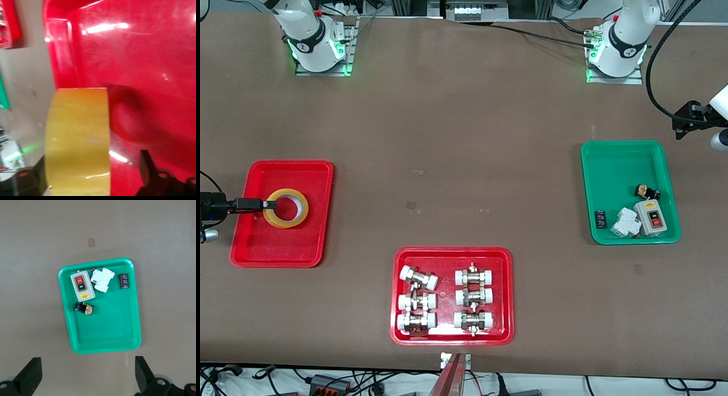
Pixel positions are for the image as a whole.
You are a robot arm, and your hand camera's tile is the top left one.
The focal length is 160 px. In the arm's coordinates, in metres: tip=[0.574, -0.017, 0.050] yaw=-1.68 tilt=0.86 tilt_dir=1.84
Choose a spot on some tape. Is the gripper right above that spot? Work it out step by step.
Tape: at (78, 137)
Where the gripper would land: (133, 133)
Offset right in the picture ≈ 0.016 m, ignoring height (the point only appears left of the landing spot because of the viewpoint)
Offset up in the picture ≈ 0.048 m, ignoring height (the point only appears below the landing spot because of the viewpoint)
Picture right, in the arm's axes = (cos(yaw), sin(yaw)) = (cos(-1.68), sin(-1.68)) = (-0.109, -0.994)
Picture up, in the arm's axes = (-sin(yaw), cos(yaw)) = (0.994, -0.109)
Move = offset right × picture right + offset up × picture up = 0.016 × (-0.109, -0.994) + 0.048 × (0.994, -0.109) = (0.046, -0.021) m
New position = tip + move = (0.574, -0.017) + (0.046, -0.021) = (0.620, -0.038) m
Distance to move = √(0.046² + (-0.021)²) = 0.051 m
Lined up (within 0.02 m)? 0.051 ≥ 0.02, so no
